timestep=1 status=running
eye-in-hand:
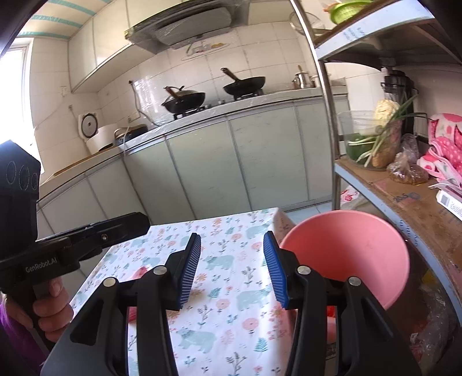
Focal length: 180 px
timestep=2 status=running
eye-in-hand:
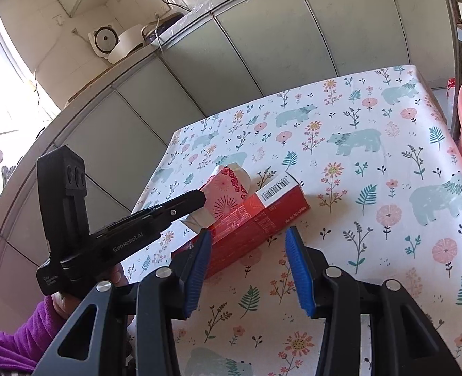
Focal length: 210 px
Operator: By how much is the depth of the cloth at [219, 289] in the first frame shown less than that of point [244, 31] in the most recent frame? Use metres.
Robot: 0.471 m
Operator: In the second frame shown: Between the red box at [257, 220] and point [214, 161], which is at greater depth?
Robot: point [214, 161]
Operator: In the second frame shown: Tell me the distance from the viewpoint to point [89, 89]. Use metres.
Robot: 0.612 m
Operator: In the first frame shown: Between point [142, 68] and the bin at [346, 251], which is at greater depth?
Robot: point [142, 68]
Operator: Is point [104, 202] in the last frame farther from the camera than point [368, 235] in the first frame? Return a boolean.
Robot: true
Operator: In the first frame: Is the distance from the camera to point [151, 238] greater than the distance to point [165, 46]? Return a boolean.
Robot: false
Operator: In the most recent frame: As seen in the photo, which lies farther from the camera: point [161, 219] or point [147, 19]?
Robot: point [147, 19]
